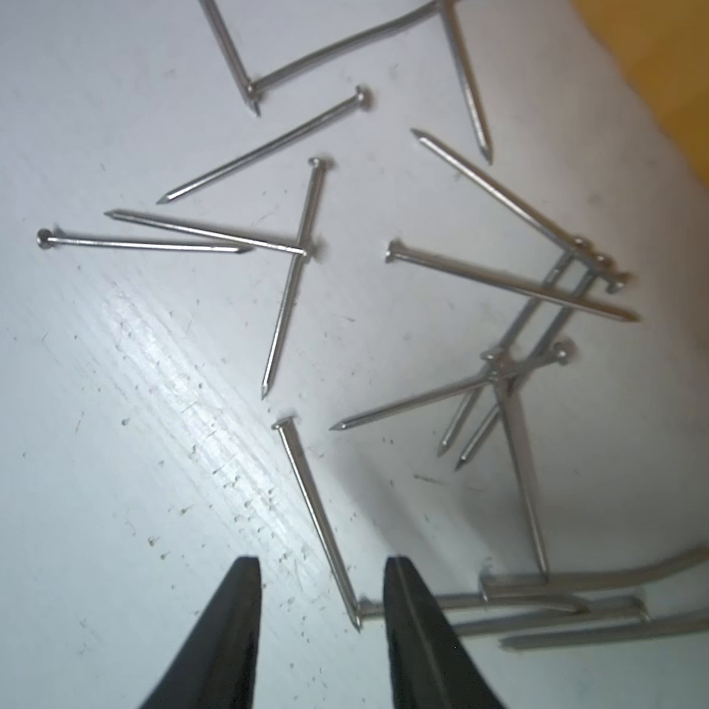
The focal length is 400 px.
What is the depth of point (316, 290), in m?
0.129
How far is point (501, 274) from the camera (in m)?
0.123
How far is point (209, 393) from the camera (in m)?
0.137
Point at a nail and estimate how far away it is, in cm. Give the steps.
Pixel: (360, 99)
Opposite edges: (184, 195), (368, 93)
Apparent size = √((368 - 184)² + (195 - 93)²) = 210 px
Physical size ≈ 6.6 cm
Distance from the camera = focal length · physical size / apparent size = 400 · 6.6 / 210 = 12.6 cm
